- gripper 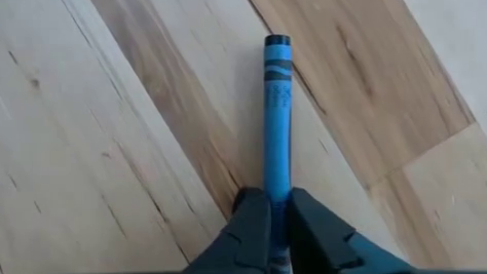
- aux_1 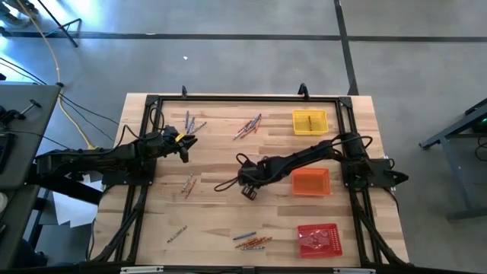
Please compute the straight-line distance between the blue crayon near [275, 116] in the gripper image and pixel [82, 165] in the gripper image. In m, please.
0.057 metres
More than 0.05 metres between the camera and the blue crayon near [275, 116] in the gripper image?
Yes
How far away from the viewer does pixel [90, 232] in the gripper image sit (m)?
0.097 metres
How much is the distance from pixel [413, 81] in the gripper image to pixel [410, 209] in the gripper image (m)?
0.037 metres
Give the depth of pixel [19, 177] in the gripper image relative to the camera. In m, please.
0.096 metres
